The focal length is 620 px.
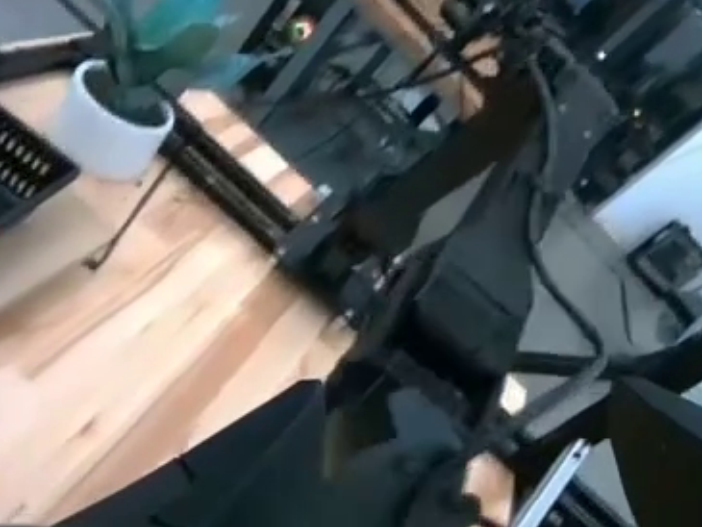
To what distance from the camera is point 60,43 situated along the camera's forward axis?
2.444ft

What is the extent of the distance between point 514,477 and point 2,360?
0.613m

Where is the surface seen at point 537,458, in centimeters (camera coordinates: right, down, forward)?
(24.7, 25.9, 79.3)

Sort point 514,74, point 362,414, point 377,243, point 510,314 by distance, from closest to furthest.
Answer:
point 362,414 < point 510,314 < point 514,74 < point 377,243

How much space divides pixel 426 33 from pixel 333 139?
2.723 feet

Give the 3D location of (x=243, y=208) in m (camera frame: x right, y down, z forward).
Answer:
(-0.127, -0.065, 0.773)

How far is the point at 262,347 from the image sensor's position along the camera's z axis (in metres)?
0.661

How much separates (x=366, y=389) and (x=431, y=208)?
1.368 feet

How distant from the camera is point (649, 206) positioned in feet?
17.184

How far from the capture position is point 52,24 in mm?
2329

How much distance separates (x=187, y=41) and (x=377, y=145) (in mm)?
2436

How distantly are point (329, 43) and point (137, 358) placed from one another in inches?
91.77

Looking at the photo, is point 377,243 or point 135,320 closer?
point 135,320

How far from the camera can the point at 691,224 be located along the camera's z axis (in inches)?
201.70

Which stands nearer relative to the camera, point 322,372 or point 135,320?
point 135,320

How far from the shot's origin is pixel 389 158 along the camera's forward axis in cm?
294.4

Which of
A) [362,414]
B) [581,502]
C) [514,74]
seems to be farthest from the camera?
[581,502]

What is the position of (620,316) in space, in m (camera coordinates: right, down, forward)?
(2.001, 0.391, 4.444)

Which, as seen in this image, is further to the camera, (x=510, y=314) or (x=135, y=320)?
(x=135, y=320)

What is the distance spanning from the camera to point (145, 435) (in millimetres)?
511

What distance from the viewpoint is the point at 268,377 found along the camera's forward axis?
0.636m

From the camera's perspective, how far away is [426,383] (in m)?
0.307

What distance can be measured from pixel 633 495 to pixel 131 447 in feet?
1.553
